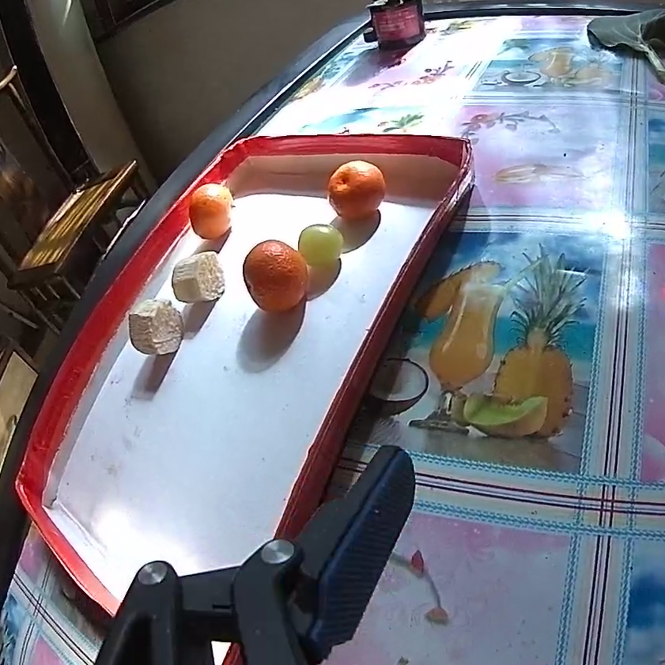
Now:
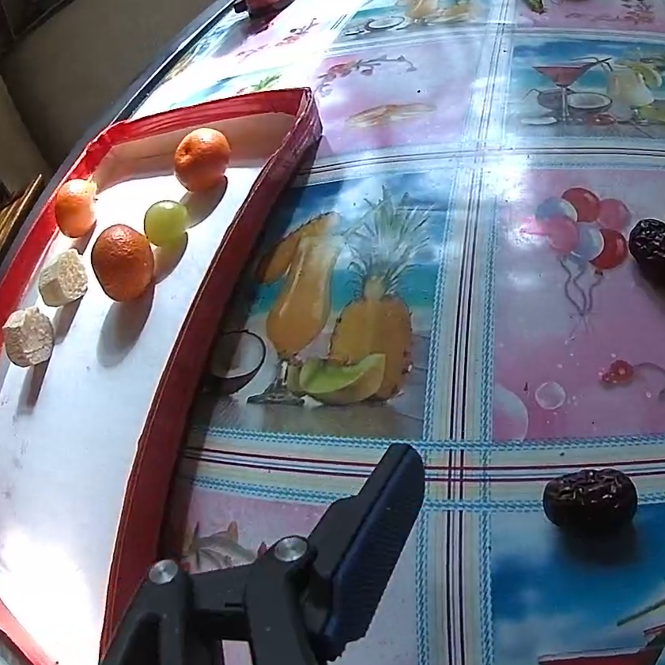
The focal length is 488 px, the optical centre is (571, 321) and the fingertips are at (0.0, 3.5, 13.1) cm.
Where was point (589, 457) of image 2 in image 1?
out of view
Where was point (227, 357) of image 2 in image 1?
[387, 382]
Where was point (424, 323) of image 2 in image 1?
[583, 375]
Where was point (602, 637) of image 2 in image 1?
out of view
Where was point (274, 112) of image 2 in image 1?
[429, 156]
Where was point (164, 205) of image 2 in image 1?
[320, 229]
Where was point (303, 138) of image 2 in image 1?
[461, 187]
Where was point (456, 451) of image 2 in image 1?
[608, 486]
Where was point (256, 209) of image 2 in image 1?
[424, 251]
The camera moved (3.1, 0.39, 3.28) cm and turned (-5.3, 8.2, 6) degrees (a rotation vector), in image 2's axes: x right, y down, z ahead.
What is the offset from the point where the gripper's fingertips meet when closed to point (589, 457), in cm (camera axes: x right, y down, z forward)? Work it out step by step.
In image 1: out of view, so can't triangulate
Depth ≈ 15.1 cm
Right of the camera ≈ 0.6 cm
Down from the camera ≈ 4.4 cm
From the fingertips = (right, down, depth) - fingertips = (0.6, 4.4, 15.1) - (0.0, 3.5, 13.1) = (0.6, 0.9, 2.0) cm
Between the fingers? no
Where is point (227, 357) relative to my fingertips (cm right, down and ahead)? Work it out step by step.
In image 1: (387, 382)
Lens distortion: too large to triangulate
Depth ≈ 16.0 cm
Right of the camera ≈ -13.8 cm
Down from the camera ≈ 1.5 cm
From the fingertips = (right, down, depth) - fingertips = (-13.8, 1.5, 16.0) - (0.0, 3.5, 13.1) = (-13.8, -2.0, 2.9) cm
Between the fingers? no
